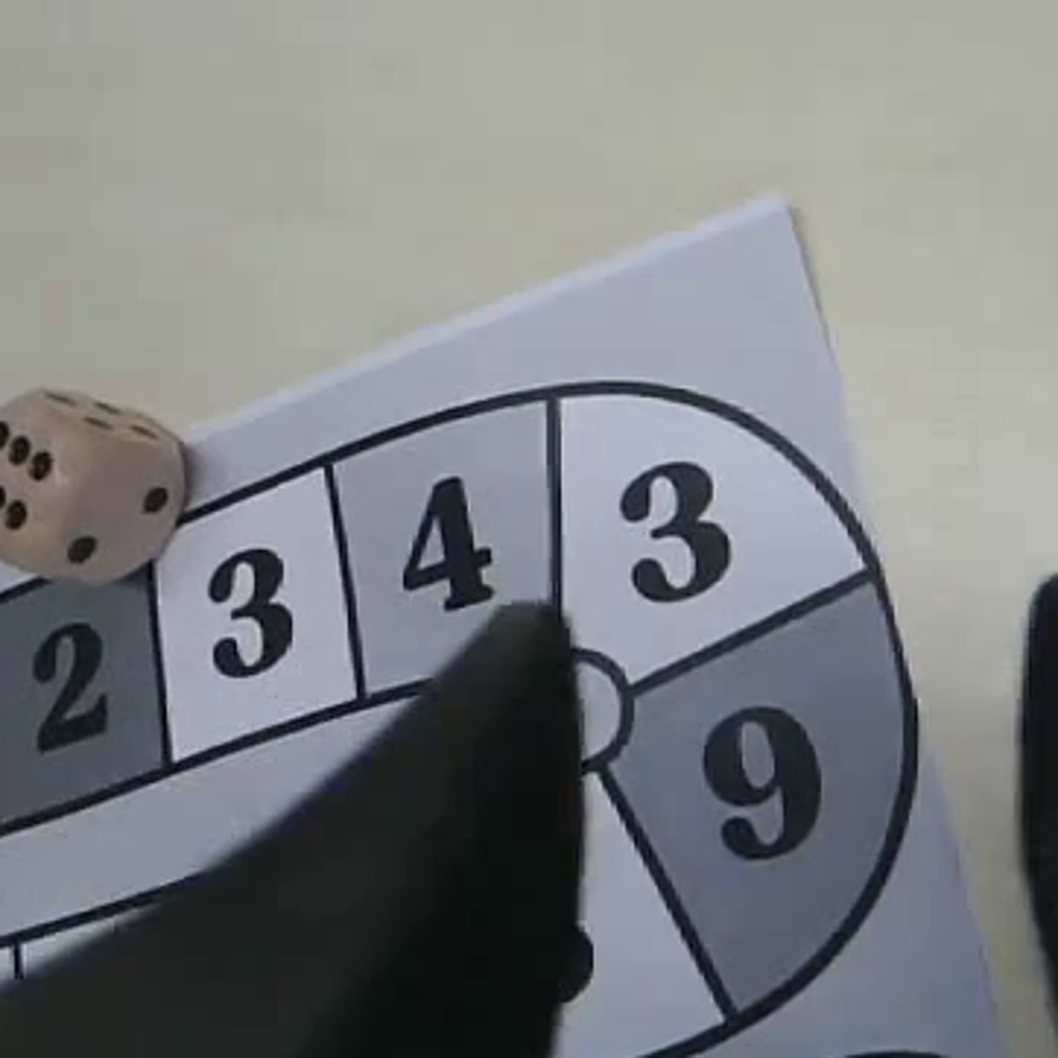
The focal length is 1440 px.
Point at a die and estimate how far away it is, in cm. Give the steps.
Position in the image: (74, 477)
Edges: (41, 574), (99, 402)
Size in pixels = √((99 - 41)² + (574 - 402)²) = 182 px
Real size ≈ 3.3 cm
Depth = focal length · real size / size in pixels = 1440 · 3.3 / 182 = 26.1 cm
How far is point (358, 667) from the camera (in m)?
0.262
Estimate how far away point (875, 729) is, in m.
0.222
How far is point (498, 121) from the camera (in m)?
0.275
